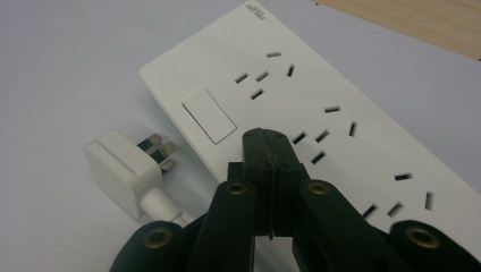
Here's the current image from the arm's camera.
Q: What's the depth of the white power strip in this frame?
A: 0.125 meters
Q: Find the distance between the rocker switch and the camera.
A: 0.124 meters
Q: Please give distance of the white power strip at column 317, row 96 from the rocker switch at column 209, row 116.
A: 0.055 meters
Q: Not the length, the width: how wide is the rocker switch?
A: 0.014 meters
